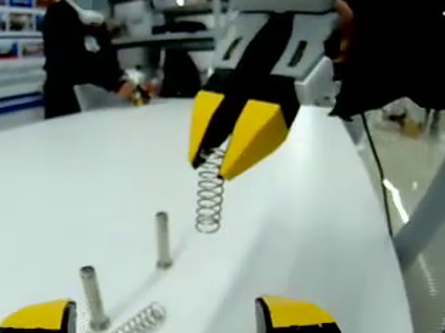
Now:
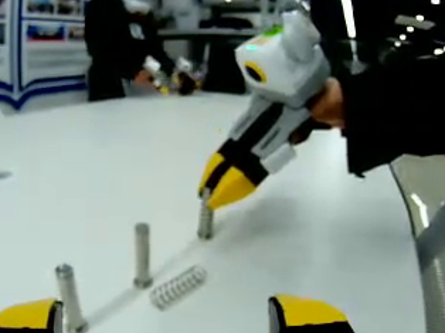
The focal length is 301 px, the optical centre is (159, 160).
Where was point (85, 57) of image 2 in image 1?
[40, 73]
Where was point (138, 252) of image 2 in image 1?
[100, 288]
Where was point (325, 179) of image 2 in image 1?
[294, 177]
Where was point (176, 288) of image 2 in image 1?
[147, 320]
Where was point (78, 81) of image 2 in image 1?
[34, 98]
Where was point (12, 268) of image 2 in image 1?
out of view
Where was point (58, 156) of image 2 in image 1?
[15, 181]
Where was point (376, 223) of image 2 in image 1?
[355, 219]
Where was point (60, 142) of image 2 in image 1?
[16, 165]
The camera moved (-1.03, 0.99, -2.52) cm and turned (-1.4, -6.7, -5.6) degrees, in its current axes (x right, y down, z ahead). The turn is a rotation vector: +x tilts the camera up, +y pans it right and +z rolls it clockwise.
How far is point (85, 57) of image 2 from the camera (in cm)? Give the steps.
In image 1: (40, 73)
Lens distortion: too large to triangulate
Depth by eye ≈ 256.7 cm
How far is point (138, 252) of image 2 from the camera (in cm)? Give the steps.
In image 1: (100, 288)
Lens distortion: too large to triangulate
Depth by eye ≈ 22.9 cm
